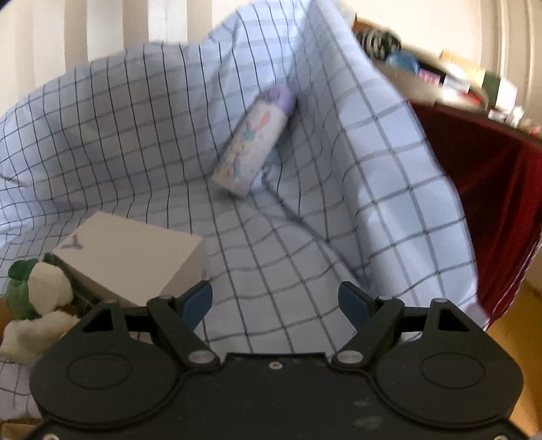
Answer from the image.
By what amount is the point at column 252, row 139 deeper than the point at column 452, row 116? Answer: 19.6 centimeters.
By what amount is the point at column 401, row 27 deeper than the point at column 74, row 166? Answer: 15.8 centimeters.
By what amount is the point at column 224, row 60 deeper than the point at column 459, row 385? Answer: 31.3 centimeters.
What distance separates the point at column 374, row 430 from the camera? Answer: 3.3 centimeters.
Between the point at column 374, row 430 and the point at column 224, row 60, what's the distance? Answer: 45.5 centimeters.
